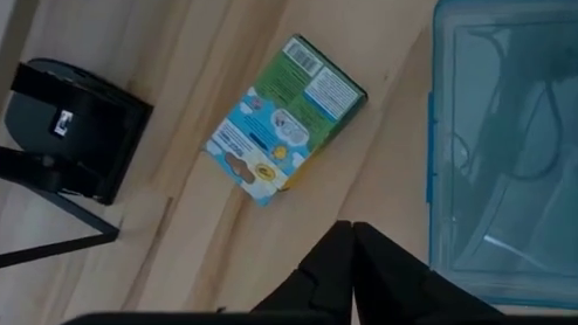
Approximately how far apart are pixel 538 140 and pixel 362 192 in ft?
0.439

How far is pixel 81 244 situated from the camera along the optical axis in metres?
0.326

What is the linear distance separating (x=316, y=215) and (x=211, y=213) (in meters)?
0.095

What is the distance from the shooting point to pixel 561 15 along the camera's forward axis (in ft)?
0.838

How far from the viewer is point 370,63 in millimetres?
298

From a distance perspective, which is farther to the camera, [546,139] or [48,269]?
[48,269]

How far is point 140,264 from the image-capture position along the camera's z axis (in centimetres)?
36.0

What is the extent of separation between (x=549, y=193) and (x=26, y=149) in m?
0.457

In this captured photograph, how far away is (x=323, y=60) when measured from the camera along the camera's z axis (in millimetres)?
282

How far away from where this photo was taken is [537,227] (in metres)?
0.257

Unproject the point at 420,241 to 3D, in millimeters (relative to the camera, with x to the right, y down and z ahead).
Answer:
(102, 61, 282)

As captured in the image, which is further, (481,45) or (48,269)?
(48,269)

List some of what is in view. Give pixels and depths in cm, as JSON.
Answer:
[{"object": "black block", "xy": [68, 128], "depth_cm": 36.6}, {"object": "printed packet", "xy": [284, 118], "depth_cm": 28.9}]

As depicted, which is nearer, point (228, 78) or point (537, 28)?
point (537, 28)

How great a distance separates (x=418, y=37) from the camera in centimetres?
28.7

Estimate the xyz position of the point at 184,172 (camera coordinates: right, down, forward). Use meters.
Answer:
(-0.093, 0.009, 0.347)

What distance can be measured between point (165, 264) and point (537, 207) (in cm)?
31.3

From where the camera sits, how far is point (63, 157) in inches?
13.94
